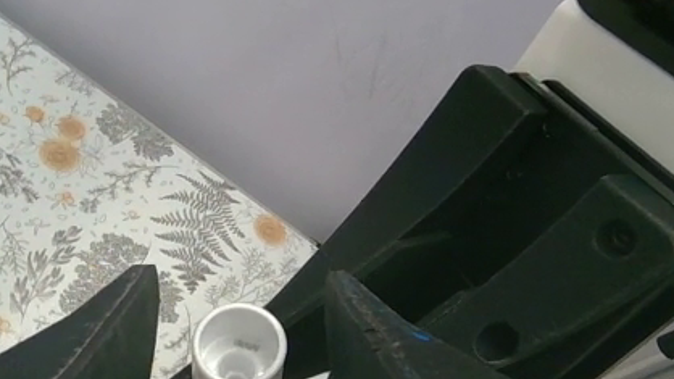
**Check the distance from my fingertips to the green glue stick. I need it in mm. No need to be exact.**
23

